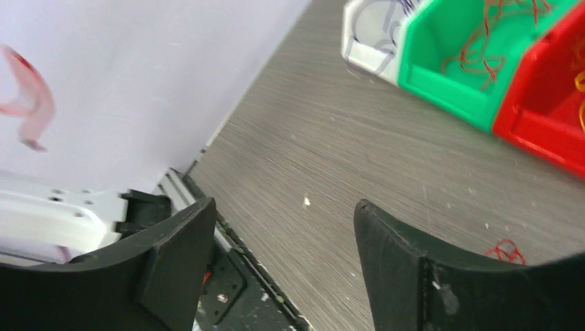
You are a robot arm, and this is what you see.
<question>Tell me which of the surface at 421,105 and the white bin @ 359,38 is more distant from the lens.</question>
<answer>The white bin @ 359,38 sits farther back.</answer>
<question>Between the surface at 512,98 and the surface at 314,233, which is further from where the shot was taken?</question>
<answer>I think the surface at 314,233.</answer>
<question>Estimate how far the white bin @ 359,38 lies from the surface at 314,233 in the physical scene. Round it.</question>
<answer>Somewhere around 11 in.</answer>
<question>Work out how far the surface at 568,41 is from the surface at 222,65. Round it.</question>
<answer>About 24 in, straight-line.</answer>
